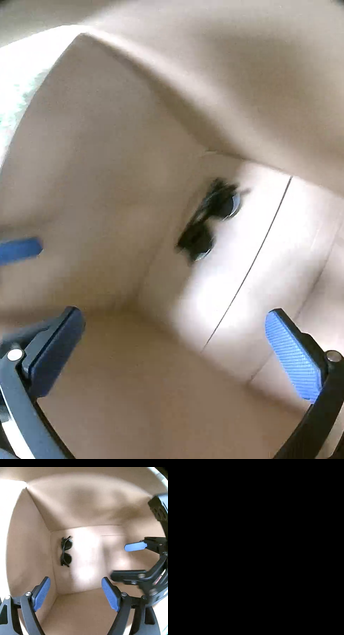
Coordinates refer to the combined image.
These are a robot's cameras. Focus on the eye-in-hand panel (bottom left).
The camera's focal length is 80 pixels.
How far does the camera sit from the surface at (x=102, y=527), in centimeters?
It's 38.3 centimeters away.
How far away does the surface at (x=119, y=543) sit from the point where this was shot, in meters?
The camera is 0.384 meters from the surface at (x=119, y=543).
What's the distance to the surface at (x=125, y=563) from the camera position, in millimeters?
I'd estimate 375 millimeters.
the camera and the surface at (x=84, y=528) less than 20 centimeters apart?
no
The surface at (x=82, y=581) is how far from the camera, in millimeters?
Maybe 337 millimeters.
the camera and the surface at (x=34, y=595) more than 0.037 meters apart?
yes
